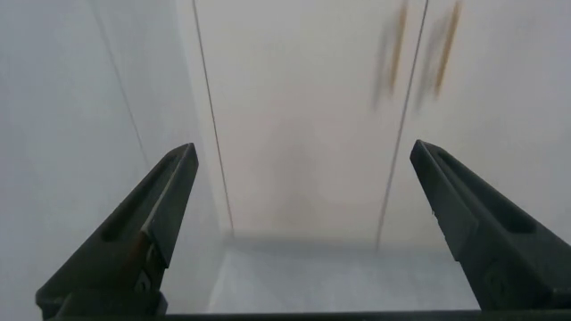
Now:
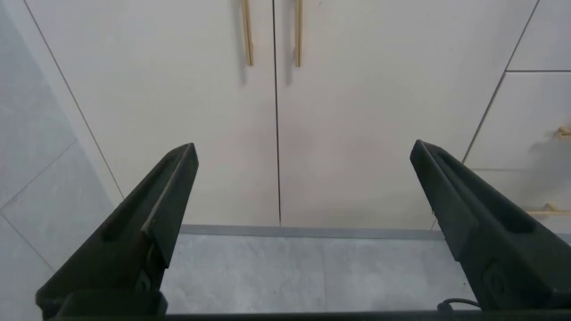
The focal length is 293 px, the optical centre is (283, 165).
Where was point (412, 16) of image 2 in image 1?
[549, 46]
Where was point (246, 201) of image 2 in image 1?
[345, 217]
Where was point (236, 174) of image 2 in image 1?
[343, 189]
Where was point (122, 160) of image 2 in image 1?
[237, 172]
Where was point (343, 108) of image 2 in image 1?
[462, 129]
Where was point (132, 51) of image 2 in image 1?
[277, 72]
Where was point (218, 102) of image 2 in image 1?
[344, 121]
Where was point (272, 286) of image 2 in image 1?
[365, 302]
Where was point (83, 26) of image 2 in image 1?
[239, 50]
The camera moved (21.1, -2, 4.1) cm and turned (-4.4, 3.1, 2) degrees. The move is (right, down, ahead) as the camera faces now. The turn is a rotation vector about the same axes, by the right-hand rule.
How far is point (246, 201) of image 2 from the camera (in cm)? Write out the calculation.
In image 1: (345, 217)
Lens distortion: small
Without the rotation = (345, 217) rotated by (4.4, -3.1, -2) degrees = (329, 192)
Shift in x = 329 - 246 = 83 px
Pixels from centre = 329 - 283 = 46 px
Depth = (focal length * move right - pixels from centre * move ahead) / shift = (293 * 21.1 - 46 * 4.1) / 83 = (6182.3 - 188.6) / 83 = 5993.7 / 83 = 72.2 cm
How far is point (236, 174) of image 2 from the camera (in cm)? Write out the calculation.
In image 1: (343, 189)
Lens distortion: small
Without the rotation = (343, 189) rotated by (4.4, -3.1, -2) degrees = (327, 165)
Shift in x = 327 - 236 = 91 px
Pixels from centre = 327 - 283 = 44 px
Depth = (focal length * move right - pixels from centre * move ahead) / shift = (293 * 21.1 - 44 * 4.1) / 91 = (6182.3 - 180.4) / 91 = 6001.9 / 91 = 66.0 cm
